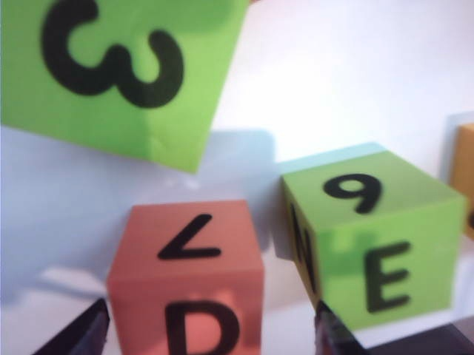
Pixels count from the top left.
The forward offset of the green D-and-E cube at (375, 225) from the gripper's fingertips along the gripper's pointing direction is 2.6 cm.
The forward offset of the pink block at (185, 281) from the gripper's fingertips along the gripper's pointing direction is 1.6 cm.
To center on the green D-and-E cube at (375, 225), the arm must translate right.
